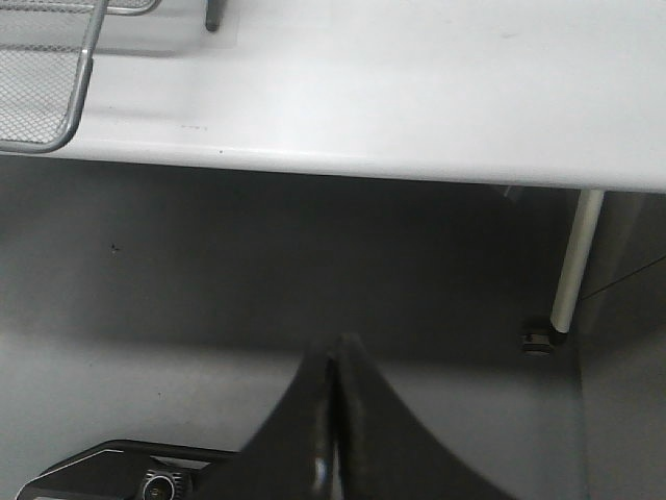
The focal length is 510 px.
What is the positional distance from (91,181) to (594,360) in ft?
3.652

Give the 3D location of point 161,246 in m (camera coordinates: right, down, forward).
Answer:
(-0.375, 0.019, 1.147)

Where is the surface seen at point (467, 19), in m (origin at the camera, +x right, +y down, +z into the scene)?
(0.115, -0.182, 0.431)

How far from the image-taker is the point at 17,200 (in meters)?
1.188

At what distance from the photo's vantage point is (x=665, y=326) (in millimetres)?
642

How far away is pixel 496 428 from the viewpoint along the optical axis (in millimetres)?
990

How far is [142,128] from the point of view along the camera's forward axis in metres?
0.400

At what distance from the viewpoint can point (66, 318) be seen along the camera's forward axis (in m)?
1.117

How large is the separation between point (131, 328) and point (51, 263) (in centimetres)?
24.1

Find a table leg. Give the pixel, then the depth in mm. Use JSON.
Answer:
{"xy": [571, 260], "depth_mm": 752}

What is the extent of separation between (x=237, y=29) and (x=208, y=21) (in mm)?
24

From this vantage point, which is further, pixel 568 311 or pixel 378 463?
pixel 568 311

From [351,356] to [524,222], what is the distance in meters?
1.100

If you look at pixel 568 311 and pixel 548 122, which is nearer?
pixel 548 122

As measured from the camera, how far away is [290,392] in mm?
88

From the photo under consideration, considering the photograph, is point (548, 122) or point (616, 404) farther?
point (616, 404)

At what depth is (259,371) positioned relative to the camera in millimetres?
1067

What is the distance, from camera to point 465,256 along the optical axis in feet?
3.601
